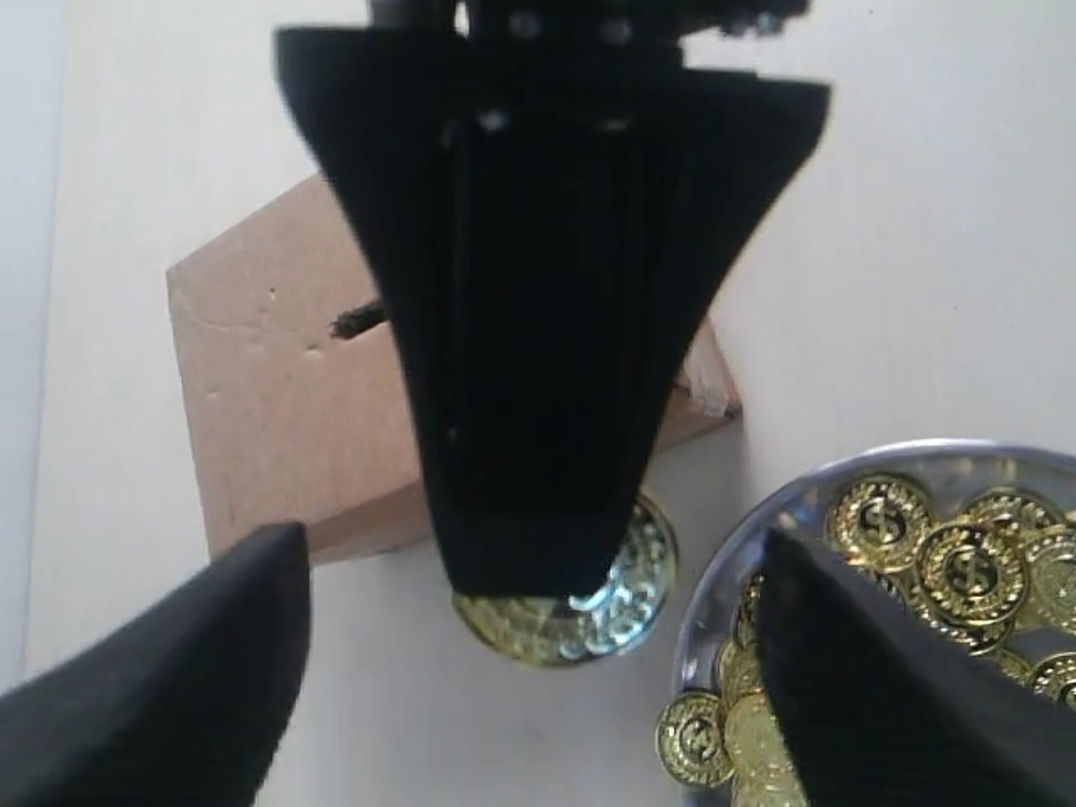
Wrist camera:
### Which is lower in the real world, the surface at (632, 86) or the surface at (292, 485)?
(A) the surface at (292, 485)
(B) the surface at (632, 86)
A

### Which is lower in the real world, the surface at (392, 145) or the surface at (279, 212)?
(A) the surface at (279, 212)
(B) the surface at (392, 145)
A

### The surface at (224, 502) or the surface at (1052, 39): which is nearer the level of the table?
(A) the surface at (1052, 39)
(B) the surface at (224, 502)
A

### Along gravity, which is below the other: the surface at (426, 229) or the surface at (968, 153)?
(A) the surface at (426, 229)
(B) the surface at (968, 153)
B

